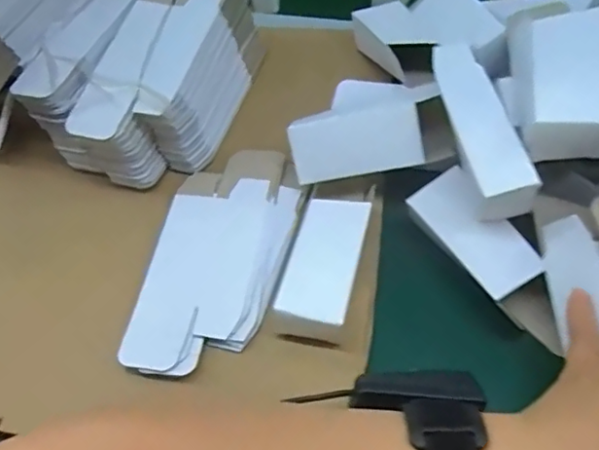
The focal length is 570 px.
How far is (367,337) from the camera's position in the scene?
370 millimetres

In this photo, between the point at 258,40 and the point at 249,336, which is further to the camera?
the point at 258,40

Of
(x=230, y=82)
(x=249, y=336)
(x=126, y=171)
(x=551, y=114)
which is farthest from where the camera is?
(x=230, y=82)

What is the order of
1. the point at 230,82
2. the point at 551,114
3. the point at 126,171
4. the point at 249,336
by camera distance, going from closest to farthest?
the point at 551,114, the point at 249,336, the point at 126,171, the point at 230,82

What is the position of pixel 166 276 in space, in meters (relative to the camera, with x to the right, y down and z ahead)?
(-0.091, 0.035, 0.388)

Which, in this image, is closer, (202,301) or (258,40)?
(202,301)

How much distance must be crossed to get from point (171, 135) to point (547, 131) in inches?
9.87

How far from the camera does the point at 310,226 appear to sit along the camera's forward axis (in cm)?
38.0

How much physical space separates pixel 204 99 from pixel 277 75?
0.14 m

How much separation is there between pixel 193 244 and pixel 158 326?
64mm

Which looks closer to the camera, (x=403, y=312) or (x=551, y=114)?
(x=551, y=114)

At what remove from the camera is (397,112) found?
39.8 centimetres

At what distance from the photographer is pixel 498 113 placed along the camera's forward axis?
0.36 metres

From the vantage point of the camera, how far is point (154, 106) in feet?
1.30

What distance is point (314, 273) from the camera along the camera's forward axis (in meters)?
0.36

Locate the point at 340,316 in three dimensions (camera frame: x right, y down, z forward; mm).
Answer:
(24, 54, 340)

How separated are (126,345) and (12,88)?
0.687ft

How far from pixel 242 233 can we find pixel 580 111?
221mm

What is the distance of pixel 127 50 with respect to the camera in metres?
0.43

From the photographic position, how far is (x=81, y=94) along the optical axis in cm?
41.0

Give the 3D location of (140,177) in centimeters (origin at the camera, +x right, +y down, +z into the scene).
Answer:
(-12.0, -3.6, 42.8)

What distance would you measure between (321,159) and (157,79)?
13.3cm

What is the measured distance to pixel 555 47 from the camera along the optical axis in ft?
1.19
